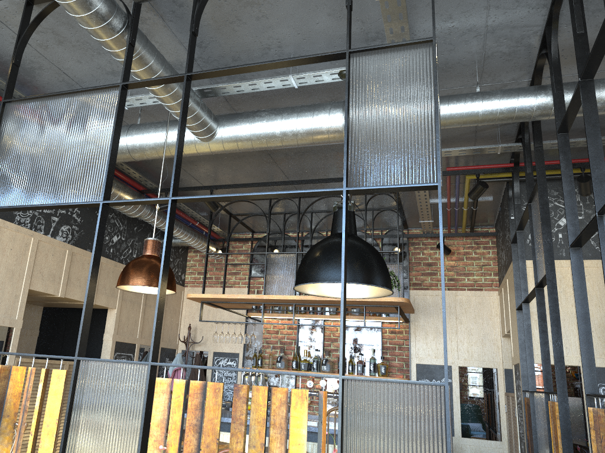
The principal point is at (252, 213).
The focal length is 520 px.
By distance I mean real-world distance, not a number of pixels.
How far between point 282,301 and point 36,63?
321 centimetres

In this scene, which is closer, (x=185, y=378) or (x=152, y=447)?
(x=152, y=447)

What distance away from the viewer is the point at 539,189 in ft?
10.6

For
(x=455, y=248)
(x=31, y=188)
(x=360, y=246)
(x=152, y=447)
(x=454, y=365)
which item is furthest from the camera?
(x=455, y=248)

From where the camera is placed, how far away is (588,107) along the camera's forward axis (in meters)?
2.13

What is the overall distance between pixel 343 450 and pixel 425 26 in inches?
89.9

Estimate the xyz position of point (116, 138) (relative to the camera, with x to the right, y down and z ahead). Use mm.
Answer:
(-632, -342, 2399)

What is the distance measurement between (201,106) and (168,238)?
4.77 ft

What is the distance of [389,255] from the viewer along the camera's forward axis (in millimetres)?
6693

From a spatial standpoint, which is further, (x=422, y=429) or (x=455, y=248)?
(x=455, y=248)

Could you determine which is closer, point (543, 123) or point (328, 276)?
point (328, 276)

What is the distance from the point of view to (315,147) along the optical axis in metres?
4.53

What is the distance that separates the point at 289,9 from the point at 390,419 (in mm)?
2145

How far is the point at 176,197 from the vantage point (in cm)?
216

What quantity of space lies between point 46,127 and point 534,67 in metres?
2.84

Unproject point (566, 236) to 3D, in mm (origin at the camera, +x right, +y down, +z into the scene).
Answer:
(2739, 208, 4551)

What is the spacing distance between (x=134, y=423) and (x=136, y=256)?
4609 mm

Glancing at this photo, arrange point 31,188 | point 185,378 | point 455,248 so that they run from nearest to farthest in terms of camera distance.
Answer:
point 31,188
point 455,248
point 185,378

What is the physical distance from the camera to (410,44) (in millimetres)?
2018

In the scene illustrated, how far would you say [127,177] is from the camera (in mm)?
5271

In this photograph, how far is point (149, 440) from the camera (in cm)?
189

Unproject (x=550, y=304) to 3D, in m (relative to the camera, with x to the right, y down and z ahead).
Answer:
(1.72, 0.53, 3.01)

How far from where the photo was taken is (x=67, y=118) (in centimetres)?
253
